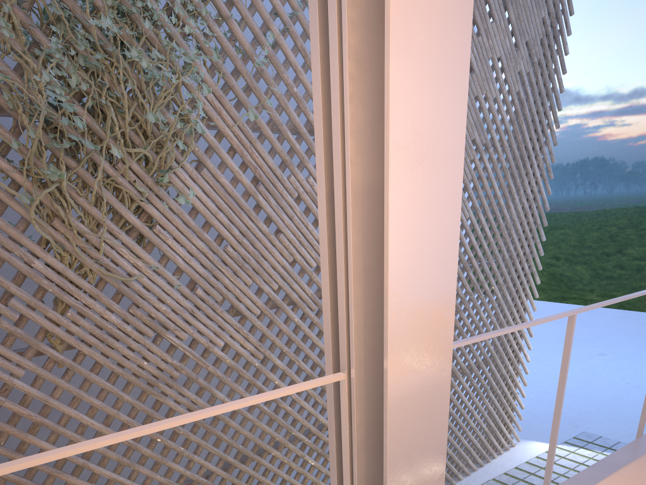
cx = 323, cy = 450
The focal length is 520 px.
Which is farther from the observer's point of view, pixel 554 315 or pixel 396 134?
pixel 554 315

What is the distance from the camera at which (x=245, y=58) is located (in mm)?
2160

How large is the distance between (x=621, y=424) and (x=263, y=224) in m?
4.50

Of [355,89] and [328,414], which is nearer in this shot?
[355,89]

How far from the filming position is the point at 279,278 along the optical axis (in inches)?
98.8

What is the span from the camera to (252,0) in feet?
6.79

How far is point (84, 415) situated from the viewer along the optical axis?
2.05 metres

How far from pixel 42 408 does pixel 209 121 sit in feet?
4.42

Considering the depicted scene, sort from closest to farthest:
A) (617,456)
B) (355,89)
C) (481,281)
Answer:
(355,89), (617,456), (481,281)

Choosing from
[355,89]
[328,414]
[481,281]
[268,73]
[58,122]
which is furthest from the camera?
[481,281]

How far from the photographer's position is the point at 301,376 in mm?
4424

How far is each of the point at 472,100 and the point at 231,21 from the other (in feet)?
5.68

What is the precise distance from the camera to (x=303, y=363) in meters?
2.78

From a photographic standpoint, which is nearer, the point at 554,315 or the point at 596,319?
the point at 554,315

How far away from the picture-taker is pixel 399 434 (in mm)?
852

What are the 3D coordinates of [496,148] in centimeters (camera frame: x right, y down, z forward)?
(115, -201, 345)

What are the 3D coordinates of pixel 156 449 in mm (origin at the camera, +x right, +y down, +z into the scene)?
(-1227, -16, 3831)

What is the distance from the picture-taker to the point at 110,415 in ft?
7.18

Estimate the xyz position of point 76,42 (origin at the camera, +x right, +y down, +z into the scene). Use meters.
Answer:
(-0.80, -1.32, 1.68)

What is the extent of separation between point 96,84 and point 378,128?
153 centimetres

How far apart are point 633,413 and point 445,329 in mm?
5650

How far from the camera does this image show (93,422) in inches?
82.0

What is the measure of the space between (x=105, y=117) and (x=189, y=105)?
0.36m
